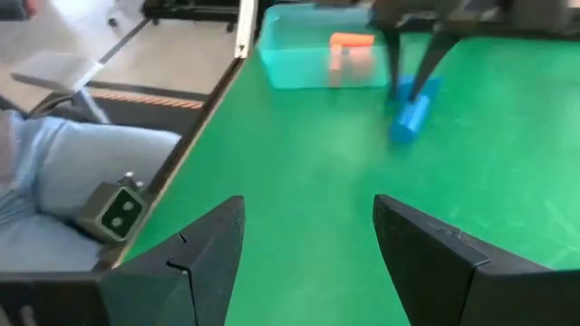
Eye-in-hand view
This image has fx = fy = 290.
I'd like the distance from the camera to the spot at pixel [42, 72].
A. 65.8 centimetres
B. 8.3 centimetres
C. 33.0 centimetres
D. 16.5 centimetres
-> A.
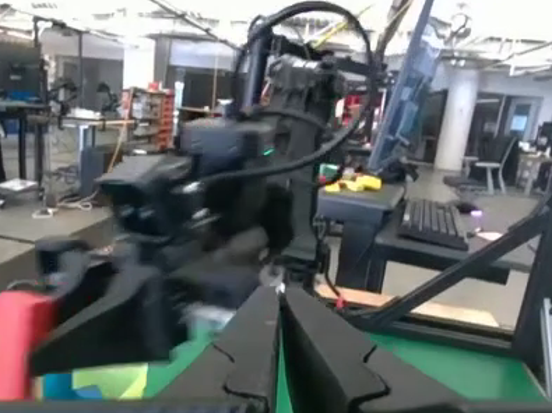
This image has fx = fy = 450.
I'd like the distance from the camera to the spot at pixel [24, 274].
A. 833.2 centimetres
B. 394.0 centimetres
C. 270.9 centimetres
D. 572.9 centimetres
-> C.
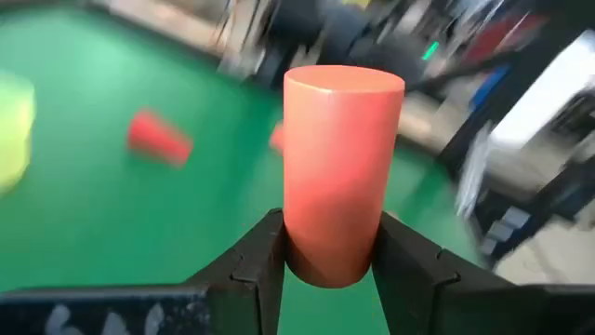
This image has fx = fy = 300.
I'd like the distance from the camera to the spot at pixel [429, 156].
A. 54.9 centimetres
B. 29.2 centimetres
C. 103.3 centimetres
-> A.
